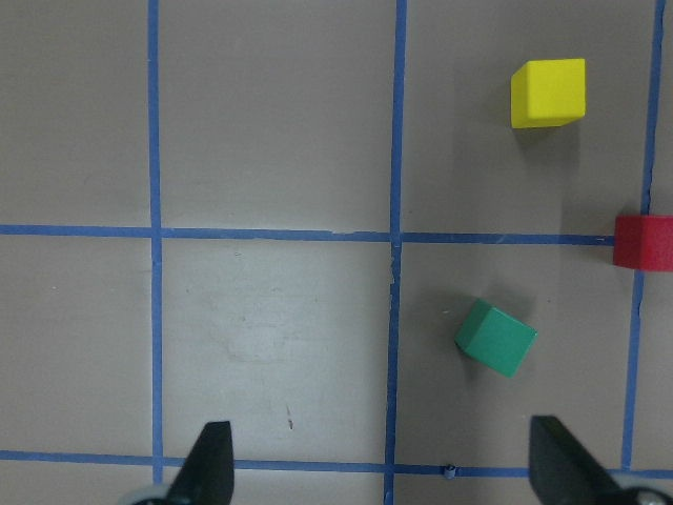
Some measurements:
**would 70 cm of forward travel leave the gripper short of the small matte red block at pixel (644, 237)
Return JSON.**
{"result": false}

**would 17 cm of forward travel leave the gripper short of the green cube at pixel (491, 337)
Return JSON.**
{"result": true}

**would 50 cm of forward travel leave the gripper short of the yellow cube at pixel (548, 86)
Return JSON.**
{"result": false}

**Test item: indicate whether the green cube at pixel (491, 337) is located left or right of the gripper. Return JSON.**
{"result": "right"}

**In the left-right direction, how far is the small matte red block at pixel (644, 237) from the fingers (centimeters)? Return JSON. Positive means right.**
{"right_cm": 25.5}

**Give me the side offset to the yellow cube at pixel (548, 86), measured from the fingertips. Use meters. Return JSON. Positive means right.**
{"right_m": 0.165}

